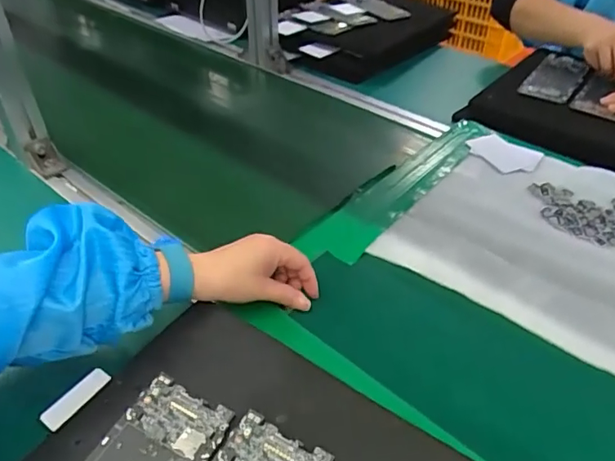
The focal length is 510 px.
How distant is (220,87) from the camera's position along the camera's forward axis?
0.983 metres

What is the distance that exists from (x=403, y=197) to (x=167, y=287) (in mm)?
314

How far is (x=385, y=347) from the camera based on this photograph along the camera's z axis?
1.541 ft

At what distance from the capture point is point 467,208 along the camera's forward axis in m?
0.582

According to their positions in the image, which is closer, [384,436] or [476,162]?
[384,436]

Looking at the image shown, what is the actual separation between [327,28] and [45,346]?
29.67 inches

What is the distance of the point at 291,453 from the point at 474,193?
1.252 ft

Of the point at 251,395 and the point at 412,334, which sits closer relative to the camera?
the point at 251,395

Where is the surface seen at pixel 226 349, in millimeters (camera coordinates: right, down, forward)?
(-64, 95, 409)

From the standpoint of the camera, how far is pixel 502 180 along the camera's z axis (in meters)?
0.631

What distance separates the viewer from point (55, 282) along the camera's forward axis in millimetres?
380

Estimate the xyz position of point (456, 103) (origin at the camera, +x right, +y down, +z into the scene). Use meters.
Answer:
(0.265, -0.227, 0.903)

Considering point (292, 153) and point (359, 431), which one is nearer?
point (359, 431)

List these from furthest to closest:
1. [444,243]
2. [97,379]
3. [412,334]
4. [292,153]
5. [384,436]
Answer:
[292,153], [444,243], [412,334], [97,379], [384,436]

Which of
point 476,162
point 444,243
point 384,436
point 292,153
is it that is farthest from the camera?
point 292,153

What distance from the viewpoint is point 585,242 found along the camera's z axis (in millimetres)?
549

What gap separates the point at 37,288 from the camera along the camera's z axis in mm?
368

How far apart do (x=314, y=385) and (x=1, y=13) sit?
59.2 centimetres

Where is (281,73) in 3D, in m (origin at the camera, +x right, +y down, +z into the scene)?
(-0.048, -0.293, 0.940)

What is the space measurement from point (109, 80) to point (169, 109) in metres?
0.190

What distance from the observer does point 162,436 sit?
0.359 metres

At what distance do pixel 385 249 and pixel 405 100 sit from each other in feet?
1.421

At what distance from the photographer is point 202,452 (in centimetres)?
35.0
